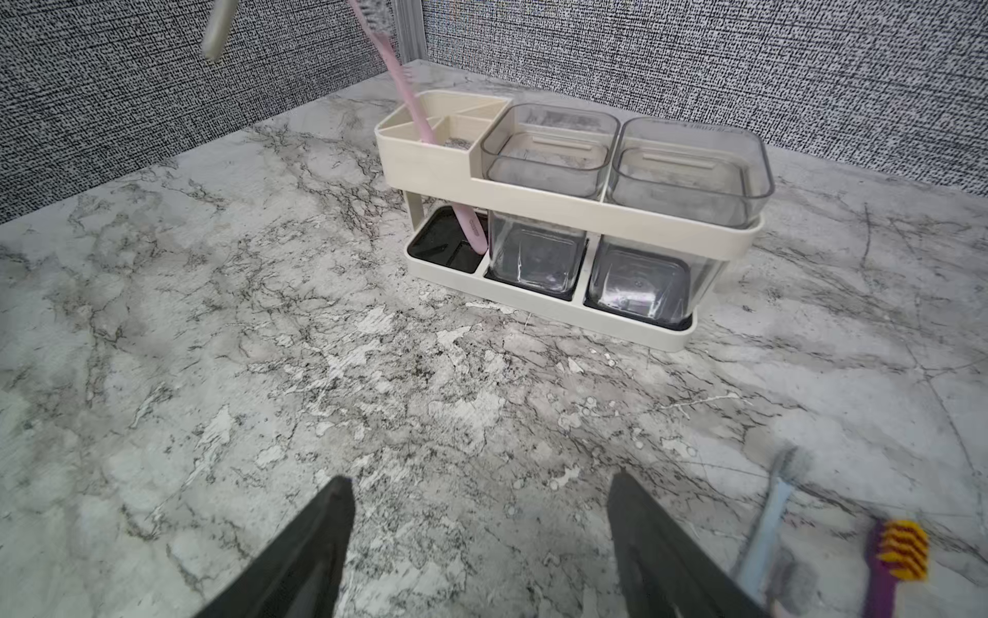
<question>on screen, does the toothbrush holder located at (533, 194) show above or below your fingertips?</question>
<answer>Above</answer>
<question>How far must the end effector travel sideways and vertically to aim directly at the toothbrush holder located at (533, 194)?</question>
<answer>2.9 cm to the right, 5.0 cm up</answer>
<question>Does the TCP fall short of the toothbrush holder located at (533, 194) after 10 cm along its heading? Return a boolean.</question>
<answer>True</answer>
